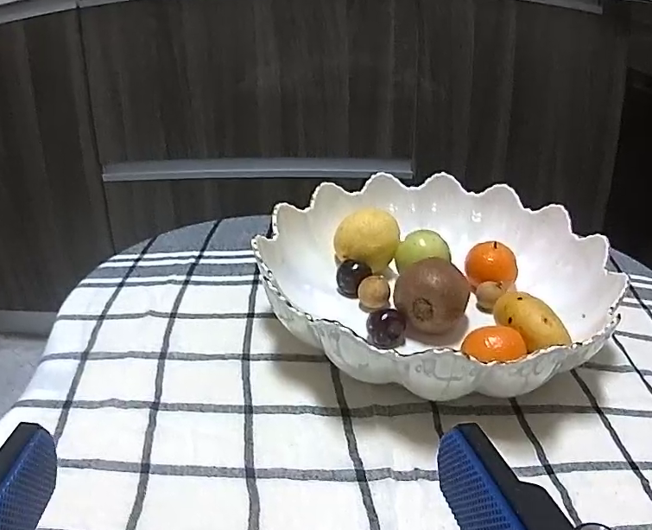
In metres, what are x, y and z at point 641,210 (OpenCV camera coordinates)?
(0.565, -0.099, 0.821)

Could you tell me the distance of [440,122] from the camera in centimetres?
91.2

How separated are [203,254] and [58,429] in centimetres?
25.4

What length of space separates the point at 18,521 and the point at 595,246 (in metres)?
0.43

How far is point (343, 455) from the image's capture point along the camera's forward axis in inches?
11.68

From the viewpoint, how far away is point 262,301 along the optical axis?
0.44 metres

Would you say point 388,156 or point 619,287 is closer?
point 619,287

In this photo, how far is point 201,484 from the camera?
0.880 feet

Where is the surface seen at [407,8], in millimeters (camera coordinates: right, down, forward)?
(149, -430, 817)

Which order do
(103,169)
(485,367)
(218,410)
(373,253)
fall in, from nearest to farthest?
1. (485,367)
2. (218,410)
3. (373,253)
4. (103,169)

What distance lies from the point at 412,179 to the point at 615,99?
1.418 ft

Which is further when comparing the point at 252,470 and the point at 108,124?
the point at 108,124

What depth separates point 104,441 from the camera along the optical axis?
28.9 cm

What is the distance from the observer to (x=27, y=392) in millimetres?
323

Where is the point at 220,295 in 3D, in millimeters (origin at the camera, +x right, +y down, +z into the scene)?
(-90, 26, 448)

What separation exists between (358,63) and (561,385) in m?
0.68

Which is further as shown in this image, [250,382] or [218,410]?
[250,382]

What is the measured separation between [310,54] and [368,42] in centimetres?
10.1

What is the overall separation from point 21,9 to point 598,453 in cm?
105.1

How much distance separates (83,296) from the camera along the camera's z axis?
437mm

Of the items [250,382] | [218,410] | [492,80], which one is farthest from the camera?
[492,80]

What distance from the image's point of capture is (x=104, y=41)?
823 mm

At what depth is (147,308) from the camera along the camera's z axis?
0.42m
